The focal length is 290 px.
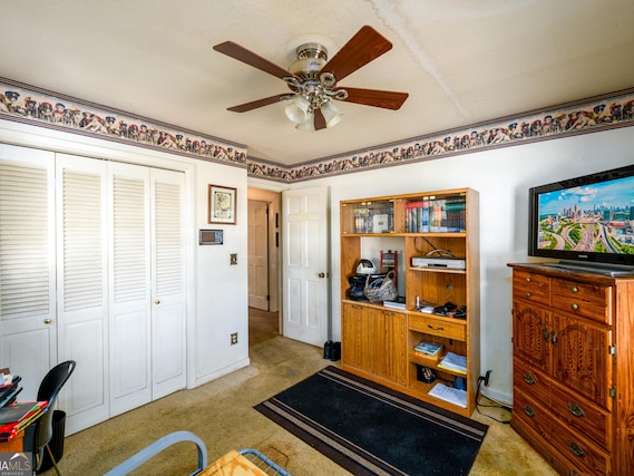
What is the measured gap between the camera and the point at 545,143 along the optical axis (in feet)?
7.78

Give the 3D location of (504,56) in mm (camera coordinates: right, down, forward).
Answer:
(1073, -1042, 1660)

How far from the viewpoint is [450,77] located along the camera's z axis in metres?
1.88

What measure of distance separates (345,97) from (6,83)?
226cm

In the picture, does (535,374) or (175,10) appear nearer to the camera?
(175,10)

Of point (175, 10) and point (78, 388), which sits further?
point (78, 388)

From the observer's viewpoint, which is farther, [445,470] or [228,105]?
[228,105]

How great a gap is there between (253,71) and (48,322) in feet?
7.55

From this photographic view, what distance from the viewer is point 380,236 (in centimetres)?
317

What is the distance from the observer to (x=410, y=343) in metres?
2.76

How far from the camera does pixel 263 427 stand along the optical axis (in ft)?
7.46

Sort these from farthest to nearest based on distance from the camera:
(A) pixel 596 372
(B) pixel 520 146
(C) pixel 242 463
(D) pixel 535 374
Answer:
(B) pixel 520 146 → (D) pixel 535 374 → (A) pixel 596 372 → (C) pixel 242 463

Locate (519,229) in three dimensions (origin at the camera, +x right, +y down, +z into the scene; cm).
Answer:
(174, -8, 249)

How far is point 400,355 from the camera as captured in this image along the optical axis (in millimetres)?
2797

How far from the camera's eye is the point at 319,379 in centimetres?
301

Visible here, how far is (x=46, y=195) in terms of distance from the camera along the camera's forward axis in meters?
2.12

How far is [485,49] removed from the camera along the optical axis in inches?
62.9

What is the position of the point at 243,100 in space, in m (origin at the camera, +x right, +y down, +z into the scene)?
(-0.56, -1.04, 2.20)

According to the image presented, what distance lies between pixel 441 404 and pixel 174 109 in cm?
337

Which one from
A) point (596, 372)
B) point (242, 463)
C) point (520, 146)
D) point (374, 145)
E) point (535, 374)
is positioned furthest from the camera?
point (374, 145)

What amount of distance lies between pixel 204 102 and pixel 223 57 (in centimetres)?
67

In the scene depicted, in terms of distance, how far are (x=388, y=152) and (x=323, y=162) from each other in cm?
93

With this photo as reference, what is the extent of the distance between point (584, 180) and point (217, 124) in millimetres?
2863
